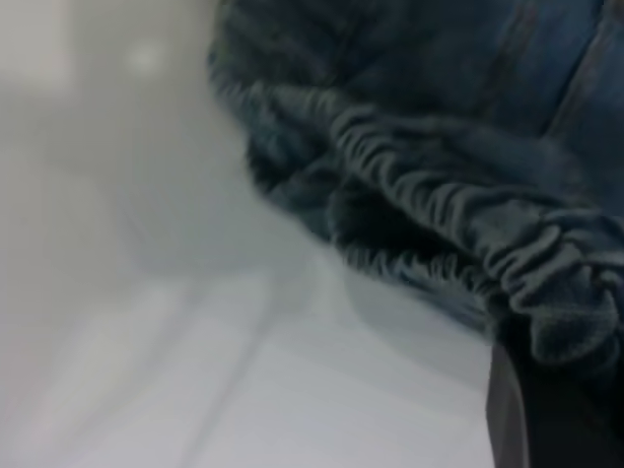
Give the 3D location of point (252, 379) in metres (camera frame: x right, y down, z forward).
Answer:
(-0.031, 0.076, 0.323)

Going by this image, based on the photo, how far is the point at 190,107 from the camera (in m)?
0.290

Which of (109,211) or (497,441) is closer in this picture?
(497,441)

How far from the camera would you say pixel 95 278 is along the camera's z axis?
0.292 metres

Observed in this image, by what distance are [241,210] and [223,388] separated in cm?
9.3

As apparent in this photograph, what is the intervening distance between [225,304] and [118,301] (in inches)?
2.00

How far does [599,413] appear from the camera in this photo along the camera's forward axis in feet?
0.325

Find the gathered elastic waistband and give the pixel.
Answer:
[464,217]

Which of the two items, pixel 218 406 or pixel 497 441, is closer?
pixel 497 441

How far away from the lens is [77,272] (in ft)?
0.947

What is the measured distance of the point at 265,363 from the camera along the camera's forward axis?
32.2cm

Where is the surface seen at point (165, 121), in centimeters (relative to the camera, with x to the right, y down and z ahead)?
(-6.7, -5.2, 28.9)

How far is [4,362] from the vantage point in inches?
11.20

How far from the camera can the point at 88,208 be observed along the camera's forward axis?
0.285m

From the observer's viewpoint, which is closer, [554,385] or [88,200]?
[554,385]

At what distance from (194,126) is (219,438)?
161 millimetres

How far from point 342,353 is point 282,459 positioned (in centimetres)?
7.0

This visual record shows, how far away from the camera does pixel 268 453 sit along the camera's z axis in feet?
1.096
